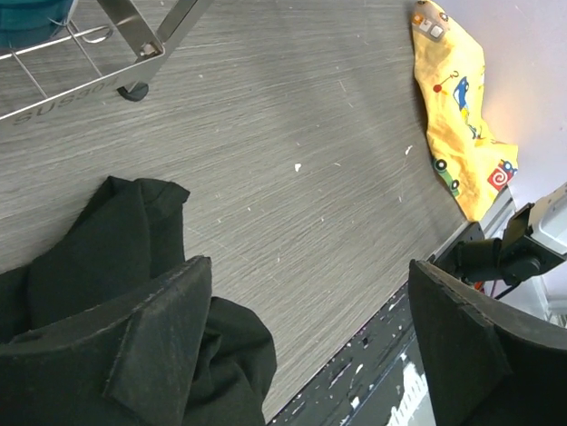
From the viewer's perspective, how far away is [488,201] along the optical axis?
0.644m

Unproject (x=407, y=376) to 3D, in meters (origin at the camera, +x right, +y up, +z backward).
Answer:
(0.149, -0.196, -0.458)

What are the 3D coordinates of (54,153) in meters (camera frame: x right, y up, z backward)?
(-0.156, 0.041, -0.280)

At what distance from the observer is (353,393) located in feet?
1.321

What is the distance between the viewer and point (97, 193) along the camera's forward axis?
0.940 feet

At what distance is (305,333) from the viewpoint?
38.1cm

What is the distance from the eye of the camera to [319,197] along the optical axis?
0.433m

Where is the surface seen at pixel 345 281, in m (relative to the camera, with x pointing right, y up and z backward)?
(0.069, -0.076, -0.432)

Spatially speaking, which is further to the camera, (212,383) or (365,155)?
(365,155)

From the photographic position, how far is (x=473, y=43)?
2.108ft

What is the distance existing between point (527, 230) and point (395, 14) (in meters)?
0.407

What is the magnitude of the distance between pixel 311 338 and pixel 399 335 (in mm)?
145

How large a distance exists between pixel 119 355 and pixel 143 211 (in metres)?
0.184

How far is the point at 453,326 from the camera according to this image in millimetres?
92

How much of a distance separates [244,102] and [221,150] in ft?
0.204

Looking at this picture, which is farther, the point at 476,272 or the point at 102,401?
the point at 476,272

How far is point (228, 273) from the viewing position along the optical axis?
0.343m

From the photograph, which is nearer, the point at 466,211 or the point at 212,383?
the point at 212,383

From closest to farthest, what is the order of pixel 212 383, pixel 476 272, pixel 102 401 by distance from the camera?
pixel 102 401
pixel 212 383
pixel 476 272

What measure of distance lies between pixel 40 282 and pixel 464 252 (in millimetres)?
535

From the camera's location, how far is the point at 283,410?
34.8 centimetres

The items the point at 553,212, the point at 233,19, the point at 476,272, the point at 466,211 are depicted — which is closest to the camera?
the point at 233,19

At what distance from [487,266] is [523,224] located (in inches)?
3.20
